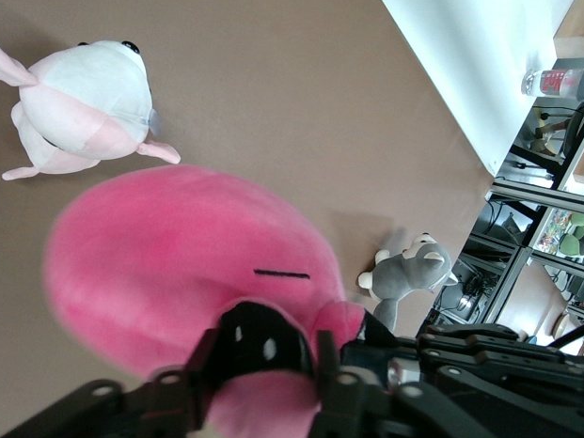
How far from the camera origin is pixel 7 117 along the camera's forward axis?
1.290 ft

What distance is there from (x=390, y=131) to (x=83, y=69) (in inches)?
24.53

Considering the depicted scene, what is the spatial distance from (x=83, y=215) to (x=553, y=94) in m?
1.211

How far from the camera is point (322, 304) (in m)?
0.185

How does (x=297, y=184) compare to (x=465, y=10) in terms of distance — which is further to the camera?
(x=465, y=10)

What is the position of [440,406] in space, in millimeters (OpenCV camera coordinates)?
(42, 53, 100)

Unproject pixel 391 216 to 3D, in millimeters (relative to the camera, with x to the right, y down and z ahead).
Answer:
(239, -5, 876)

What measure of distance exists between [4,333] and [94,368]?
133 mm

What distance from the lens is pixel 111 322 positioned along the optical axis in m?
0.172

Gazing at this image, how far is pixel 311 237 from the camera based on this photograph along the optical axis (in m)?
0.197

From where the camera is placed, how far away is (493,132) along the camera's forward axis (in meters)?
1.047

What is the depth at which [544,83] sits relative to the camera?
3.307 feet

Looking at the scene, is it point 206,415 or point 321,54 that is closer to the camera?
point 206,415

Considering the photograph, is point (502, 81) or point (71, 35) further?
point (502, 81)

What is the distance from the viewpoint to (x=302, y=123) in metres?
0.636

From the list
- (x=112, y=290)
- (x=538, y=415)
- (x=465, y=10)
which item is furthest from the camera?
(x=465, y=10)

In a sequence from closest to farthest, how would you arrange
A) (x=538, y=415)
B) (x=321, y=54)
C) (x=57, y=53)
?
(x=538, y=415) < (x=57, y=53) < (x=321, y=54)

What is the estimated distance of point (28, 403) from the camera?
48.6cm

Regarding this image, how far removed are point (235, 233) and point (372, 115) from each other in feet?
2.036

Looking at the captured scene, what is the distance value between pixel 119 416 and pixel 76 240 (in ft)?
0.360

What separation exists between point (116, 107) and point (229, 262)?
0.206m

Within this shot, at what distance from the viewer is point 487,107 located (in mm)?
986

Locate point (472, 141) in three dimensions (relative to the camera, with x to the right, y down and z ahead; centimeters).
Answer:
(49.3, -21.2, 99.5)
